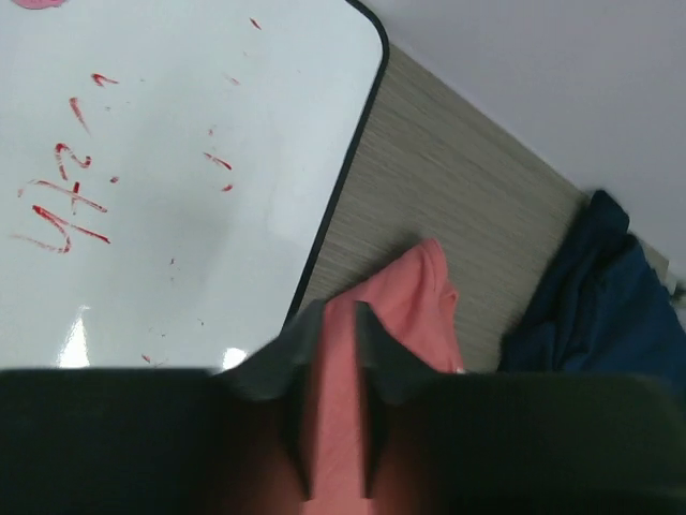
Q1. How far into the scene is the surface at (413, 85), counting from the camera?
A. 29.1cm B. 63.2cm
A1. A

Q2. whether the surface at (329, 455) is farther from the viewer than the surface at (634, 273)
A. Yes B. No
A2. B

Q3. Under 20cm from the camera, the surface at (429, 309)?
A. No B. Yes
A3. A

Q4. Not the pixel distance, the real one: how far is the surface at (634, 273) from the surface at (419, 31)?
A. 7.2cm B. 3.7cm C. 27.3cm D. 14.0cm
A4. C

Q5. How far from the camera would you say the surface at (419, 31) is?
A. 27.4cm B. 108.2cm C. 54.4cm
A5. A

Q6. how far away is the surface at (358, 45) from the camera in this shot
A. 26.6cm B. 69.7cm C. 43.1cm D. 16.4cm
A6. A

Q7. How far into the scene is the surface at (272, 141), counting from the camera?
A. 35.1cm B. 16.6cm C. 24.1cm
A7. C

